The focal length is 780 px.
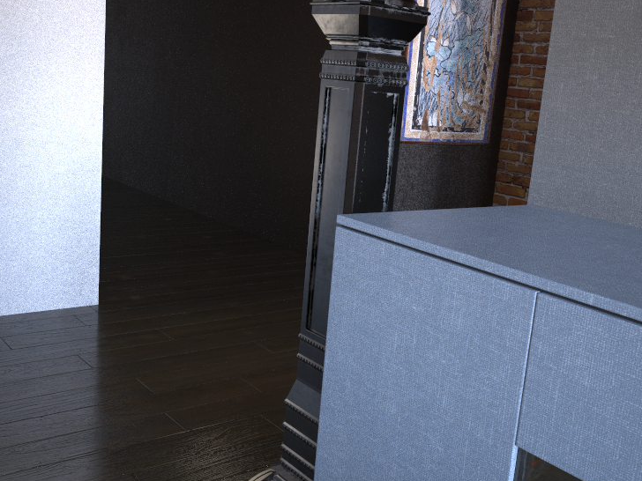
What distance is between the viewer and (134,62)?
6.63 meters

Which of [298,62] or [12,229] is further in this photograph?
[298,62]

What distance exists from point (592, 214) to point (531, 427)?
271 cm

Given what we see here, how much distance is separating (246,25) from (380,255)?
13.5ft

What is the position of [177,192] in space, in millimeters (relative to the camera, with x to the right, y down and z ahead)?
(-1116, -375, 6154)

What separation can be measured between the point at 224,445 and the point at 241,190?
3.22m

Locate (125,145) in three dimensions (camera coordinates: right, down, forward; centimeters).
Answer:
(-170, -82, 688)

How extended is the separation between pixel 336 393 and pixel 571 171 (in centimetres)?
258

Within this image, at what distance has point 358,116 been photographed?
1.73m

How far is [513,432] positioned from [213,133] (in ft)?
15.4

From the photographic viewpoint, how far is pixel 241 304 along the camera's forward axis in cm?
373

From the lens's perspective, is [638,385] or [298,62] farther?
[298,62]

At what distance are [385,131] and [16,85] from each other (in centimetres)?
195

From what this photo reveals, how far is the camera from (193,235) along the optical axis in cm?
512

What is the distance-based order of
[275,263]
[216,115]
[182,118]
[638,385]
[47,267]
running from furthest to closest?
[182,118]
[216,115]
[275,263]
[47,267]
[638,385]

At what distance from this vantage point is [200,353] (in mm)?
3058

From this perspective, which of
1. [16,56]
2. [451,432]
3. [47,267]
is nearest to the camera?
[451,432]

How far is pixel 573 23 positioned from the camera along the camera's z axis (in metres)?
3.68

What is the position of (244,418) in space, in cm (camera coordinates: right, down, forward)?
(-25, 57, 253)

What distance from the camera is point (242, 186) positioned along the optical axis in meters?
5.38

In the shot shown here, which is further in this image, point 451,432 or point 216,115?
point 216,115

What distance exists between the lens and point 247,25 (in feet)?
17.1

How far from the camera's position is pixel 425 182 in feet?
15.2
